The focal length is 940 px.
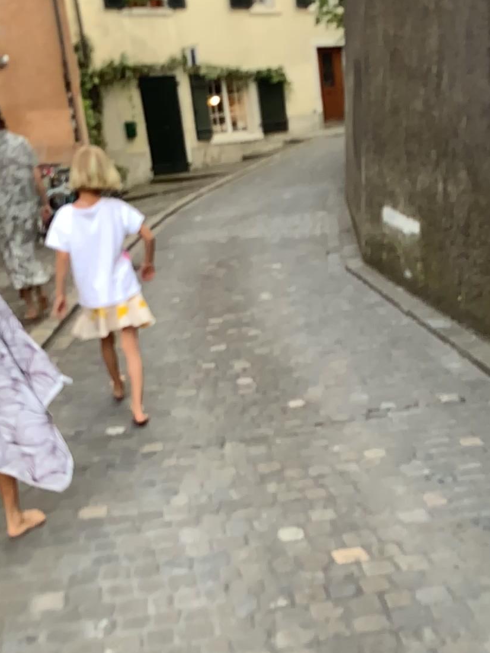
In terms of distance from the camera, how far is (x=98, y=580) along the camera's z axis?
291cm

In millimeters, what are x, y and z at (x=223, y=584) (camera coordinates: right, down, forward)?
(-66, 784, 2820)

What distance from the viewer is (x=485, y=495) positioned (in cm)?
325

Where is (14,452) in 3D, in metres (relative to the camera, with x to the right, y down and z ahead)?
(-0.73, 0.40, 3.01)

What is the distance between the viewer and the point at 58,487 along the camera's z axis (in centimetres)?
311

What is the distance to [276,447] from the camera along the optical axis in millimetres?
3916

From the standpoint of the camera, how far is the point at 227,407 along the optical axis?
4.46 metres

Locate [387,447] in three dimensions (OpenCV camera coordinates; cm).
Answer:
(58, 49, 380)

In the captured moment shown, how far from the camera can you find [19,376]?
3.08 metres

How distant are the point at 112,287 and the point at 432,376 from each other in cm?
162

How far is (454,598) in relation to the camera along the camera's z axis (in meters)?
2.61

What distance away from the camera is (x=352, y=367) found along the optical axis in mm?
4887

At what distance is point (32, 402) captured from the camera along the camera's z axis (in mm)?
3083
